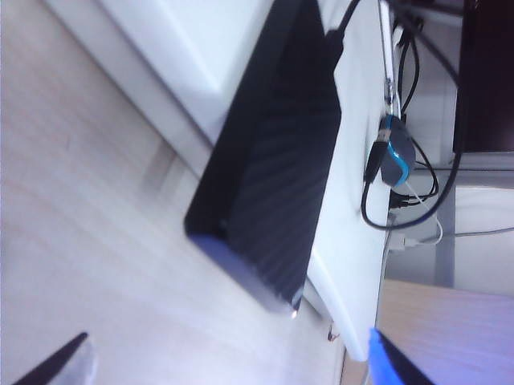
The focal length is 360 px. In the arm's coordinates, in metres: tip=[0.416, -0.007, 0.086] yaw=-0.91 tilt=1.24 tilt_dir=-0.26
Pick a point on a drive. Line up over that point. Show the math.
Drive: at (273, 172)
Where the gripper would land: (38, 309)
Gap right in the image ≈ 0.026 m
Gap up in the image ≈ 0.048 m
Image right, in the arm's axes = (cos(yaw), sin(yaw)) = (cos(-0.91), sin(-0.91)) = (0.614, -0.790)
Image up, in the arm's axes = (-sin(yaw), cos(yaw)) = (0.790, 0.614)
Move = gap right × image right + gap up × image up = 0.026 × (0.614, -0.790) + 0.048 × (0.790, 0.614) = (0.054, 0.009) m
Target = tip + move = (0.416, -0.007) + (0.054, 0.009) = (0.470, 0.002) m
Length of the move = √(0.054² + 0.009²) = 0.055 m
Lined up to begin with (within 0.02 m)? 0.055 ≥ 0.02, so no
